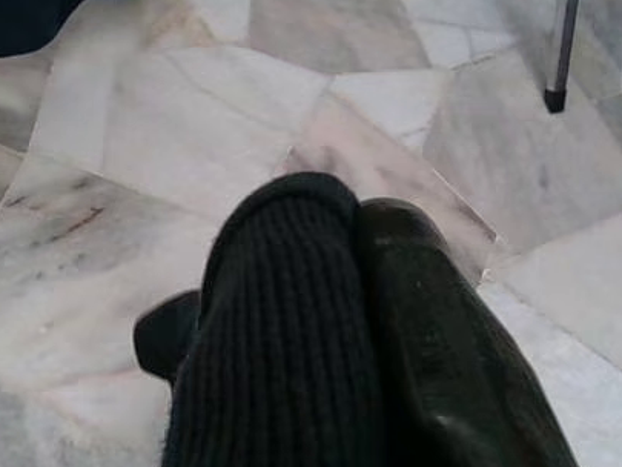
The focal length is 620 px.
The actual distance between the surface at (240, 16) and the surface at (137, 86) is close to 0.214 meters.
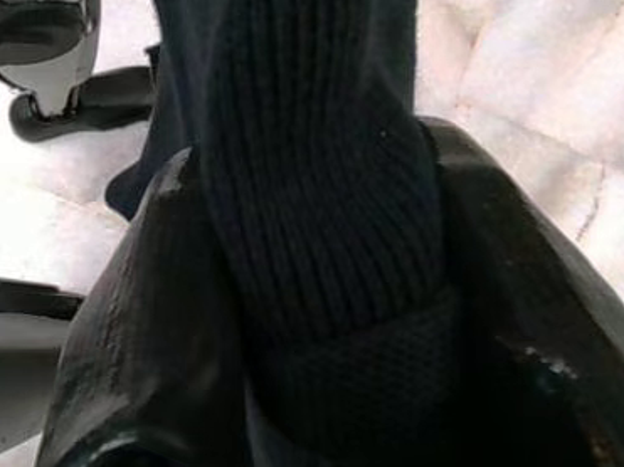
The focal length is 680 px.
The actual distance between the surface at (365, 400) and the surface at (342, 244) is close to 0.015 meters.
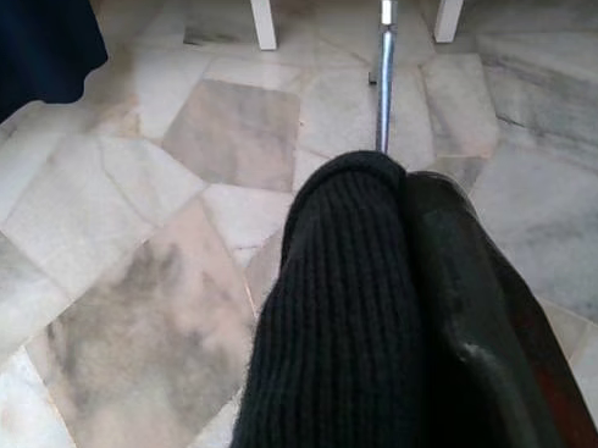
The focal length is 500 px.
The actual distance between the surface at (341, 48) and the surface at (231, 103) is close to 0.274 meters.
